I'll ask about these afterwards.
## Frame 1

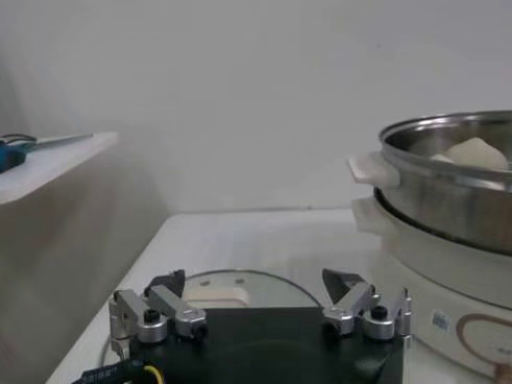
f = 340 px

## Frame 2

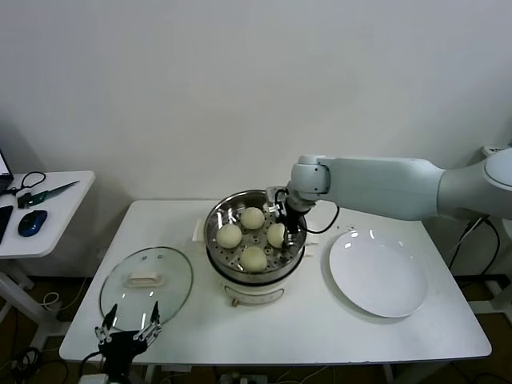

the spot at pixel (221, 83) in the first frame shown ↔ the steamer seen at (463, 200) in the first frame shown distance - 0.50m
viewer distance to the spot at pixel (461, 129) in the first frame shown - 0.49m
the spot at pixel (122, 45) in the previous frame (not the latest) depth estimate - 0.67m
